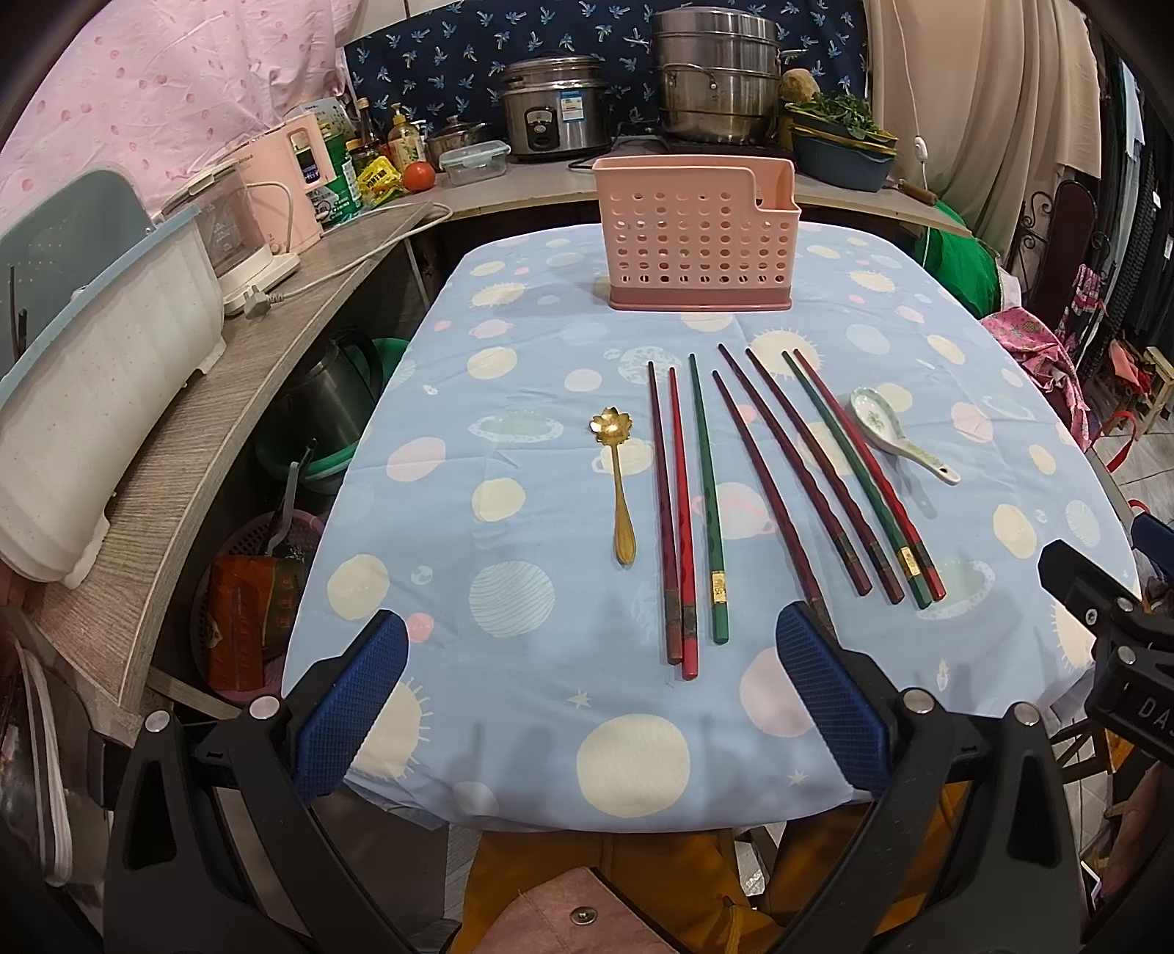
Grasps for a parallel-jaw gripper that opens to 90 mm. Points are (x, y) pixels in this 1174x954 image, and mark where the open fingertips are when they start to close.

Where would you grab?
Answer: [[911, 496], [953, 490]]

